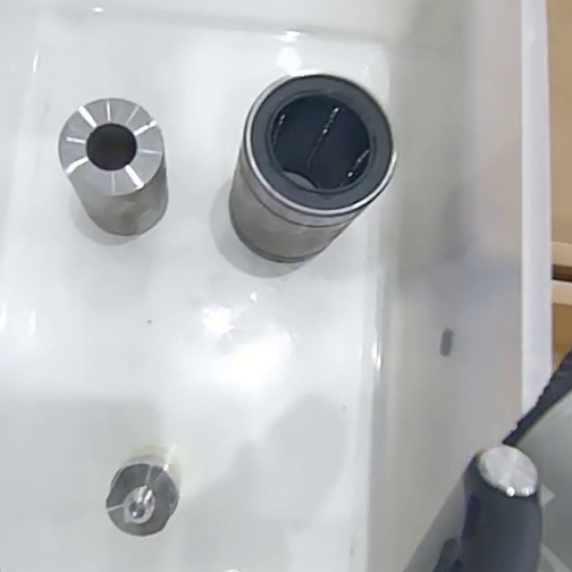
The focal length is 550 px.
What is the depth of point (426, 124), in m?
0.231
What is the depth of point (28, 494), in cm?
22.5
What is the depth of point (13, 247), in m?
0.238
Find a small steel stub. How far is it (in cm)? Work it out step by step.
Location: (145, 497)
Edges: (131, 533), (156, 456)
Apparent size = √((156 - 131)² + (533 - 456)²) = 81 px
True size ≈ 2.6 cm
Distance from the camera = focal length · true size / apparent size = 550 · 2.6 / 81 = 17.7 cm
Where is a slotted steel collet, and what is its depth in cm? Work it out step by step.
Location: (115, 174)
Edges: (65, 172), (164, 162)
Apparent size = √((164 - 65)² + (172 - 162)²) = 100 px
True size ≈ 3.5 cm
Distance from the camera = focal length · true size / apparent size = 550 · 3.5 / 100 = 19.2 cm
